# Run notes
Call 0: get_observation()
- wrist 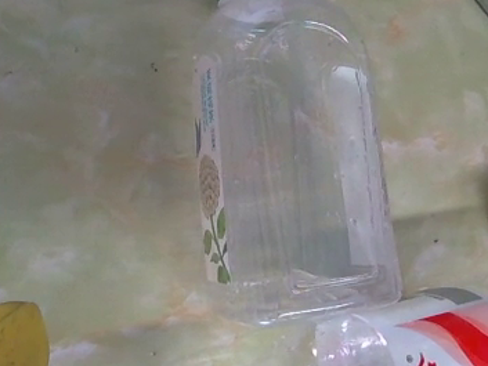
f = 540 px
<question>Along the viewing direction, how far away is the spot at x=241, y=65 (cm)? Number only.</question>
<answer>17.6</answer>
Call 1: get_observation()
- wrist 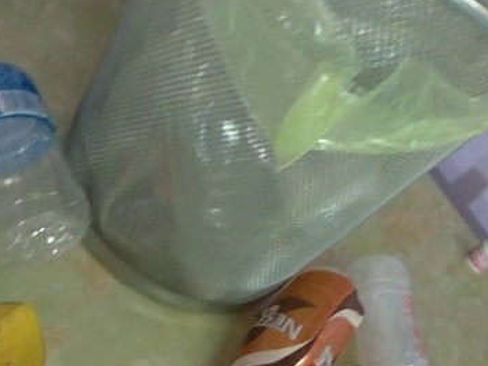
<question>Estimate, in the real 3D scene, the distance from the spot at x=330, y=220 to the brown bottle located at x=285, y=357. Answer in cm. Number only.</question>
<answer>9.8</answer>
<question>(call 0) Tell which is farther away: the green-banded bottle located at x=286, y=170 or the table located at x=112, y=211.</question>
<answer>table</answer>
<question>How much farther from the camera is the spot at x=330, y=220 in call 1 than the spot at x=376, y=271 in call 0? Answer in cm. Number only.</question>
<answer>13.8</answer>
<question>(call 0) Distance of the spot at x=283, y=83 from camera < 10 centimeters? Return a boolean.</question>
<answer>False</answer>
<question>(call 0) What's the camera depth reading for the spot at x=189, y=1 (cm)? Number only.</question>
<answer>22.2</answer>
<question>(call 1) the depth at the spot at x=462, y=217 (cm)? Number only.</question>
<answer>78.6</answer>
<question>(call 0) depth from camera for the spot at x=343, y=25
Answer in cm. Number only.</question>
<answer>18.1</answer>
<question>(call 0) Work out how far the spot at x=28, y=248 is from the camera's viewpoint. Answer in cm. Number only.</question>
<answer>19.5</answer>
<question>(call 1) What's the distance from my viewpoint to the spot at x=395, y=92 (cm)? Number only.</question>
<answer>21.6</answer>
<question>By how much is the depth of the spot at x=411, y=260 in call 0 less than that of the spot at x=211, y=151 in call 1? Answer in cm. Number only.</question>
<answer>4.4</answer>
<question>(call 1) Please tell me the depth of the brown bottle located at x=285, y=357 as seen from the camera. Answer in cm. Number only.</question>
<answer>35.1</answer>
